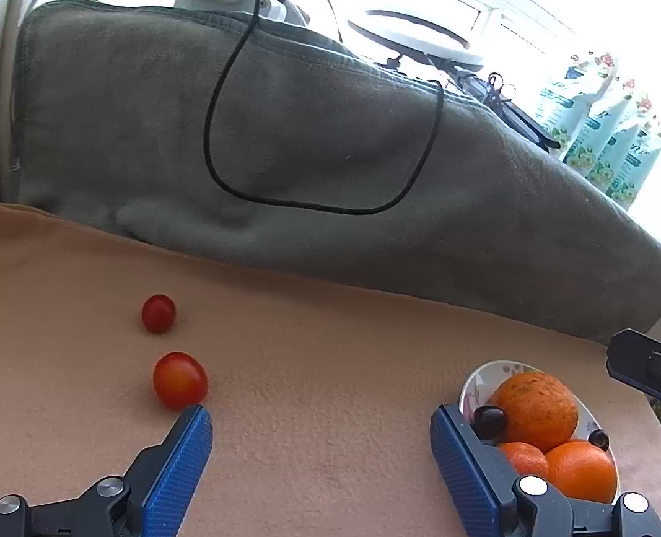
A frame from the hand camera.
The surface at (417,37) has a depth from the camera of 47.1 cm.
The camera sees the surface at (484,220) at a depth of 30.1 cm.
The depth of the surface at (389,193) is 28.9 cm.
